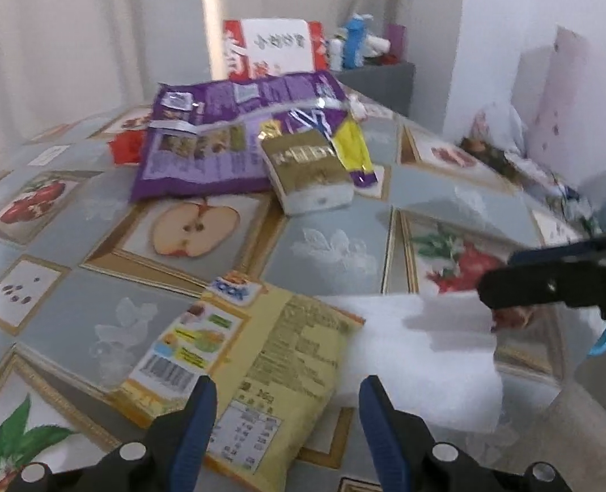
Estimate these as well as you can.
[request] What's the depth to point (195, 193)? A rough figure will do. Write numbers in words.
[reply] Twenty-eight centimetres
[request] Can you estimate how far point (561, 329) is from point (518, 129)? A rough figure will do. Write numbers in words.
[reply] One hundred fifty-seven centimetres
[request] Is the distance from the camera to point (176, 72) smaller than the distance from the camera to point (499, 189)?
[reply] No
